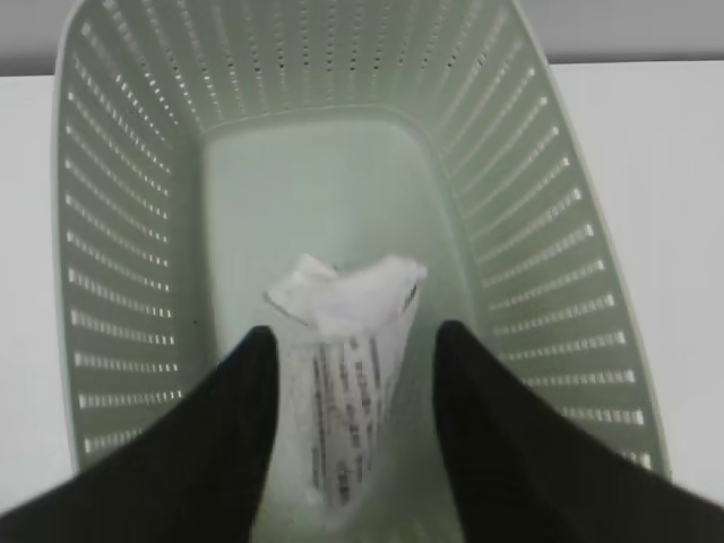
Query: To point the jaws dead-on at the sage-green basket located at (137, 170), how much should they move horizontally and vertically in the gripper's own frame?
Result: left 7.4 cm, up 1.9 cm
Query: Compute the depth of the sage-green basket located at (137, 170) in camera coordinates.
Result: 19.1 cm
